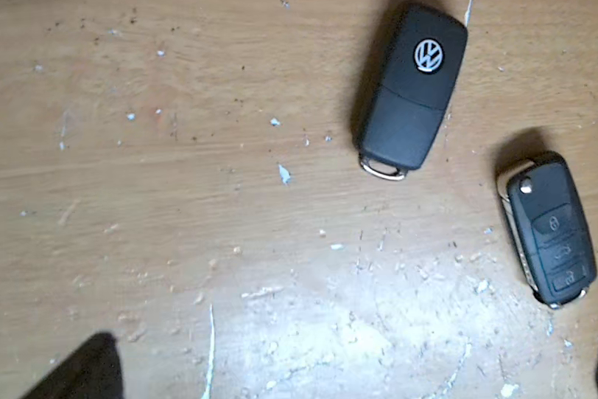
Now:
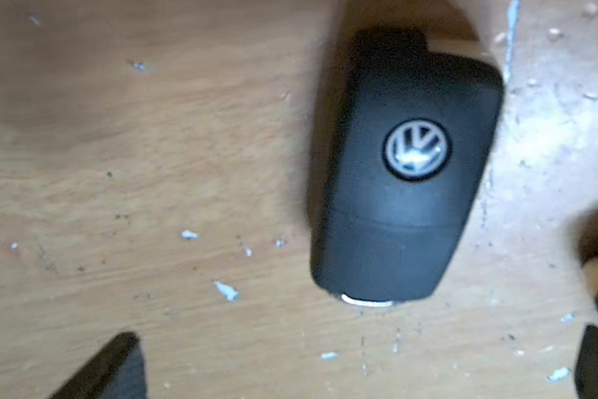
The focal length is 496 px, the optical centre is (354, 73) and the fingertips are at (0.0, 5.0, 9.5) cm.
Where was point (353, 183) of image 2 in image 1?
[396, 69]
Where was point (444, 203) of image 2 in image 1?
[437, 93]
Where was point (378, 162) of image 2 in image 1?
[410, 58]
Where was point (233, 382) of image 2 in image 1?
[262, 268]
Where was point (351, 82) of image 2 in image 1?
[400, 18]
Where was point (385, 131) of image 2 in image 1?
[416, 40]
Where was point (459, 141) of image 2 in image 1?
[448, 57]
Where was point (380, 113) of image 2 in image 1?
[416, 29]
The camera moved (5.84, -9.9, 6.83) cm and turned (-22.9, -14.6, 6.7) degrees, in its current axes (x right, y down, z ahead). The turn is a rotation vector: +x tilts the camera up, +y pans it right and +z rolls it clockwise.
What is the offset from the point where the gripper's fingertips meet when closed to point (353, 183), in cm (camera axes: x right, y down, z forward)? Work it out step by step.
Same point in image 1: (396, 69)
Lens distortion: small
With the camera's turn undone = (396, 69) rotated by (22.9, 14.6, -6.7) degrees = (527, -163)
Parallax in y = -163 - 183 = -346 px
Pixels from centre = -163 - 73 = -236 px
Depth = (focal length * move down - pixels from centre * move ahead) / parallax = (496 * (-9.9) - (-236) * 6.83) / (-346) = (-4910.4 - (-1611.88)) / (-346) = -3298.52 / (-346) = 9.5 cm
Right of the camera = (x - centre x) * depth / focal length = (353 - 354) * 9.5 / 496 = 0.0 cm
Down from the camera = (y - centre y) * depth / focal length = (183 - 73) * 9.5 / 496 = 2.1 cm
Offset = (right, down, depth) - fingertips = (0.0, 2.1, 9.5) - (0.0, 5.0, 9.5) = (0.0, -2.9, 0.0) cm
Between the fingers? no
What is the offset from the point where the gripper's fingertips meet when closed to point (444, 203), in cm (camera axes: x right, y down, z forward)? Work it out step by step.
Same point in image 1: (437, 93)
Lens distortion: small
With the camera's turn undone = (437, 93) rotated by (22.9, 14.6, -6.7) degrees = (579, -142)
Parallax in y = -142 - 203 = -345 px
Pixels from centre = -142 - 73 = -215 px
Depth = (focal length * move down - pixels from centre * move ahead) / parallax = (496 * (-9.9) - (-215) * 6.83) / (-345) = (-4910.4 - (-1468.45)) / (-345) = -3441.95 / (-345) = 10.0 cm
Right of the camera = (x - centre x) * depth / focal length = (444 - 354) * 10.0 / 496 = 1.8 cm
Down from the camera = (y - centre y) * depth / focal length = (203 - 73) * 10.0 / 496 = 2.6 cm
Offset = (right, down, depth) - fingertips = (1.8, 2.6, 10.0) - (0.0, 5.0, 9.5) = (1.8, -2.4, 0.5) cm
Between the fingers? no
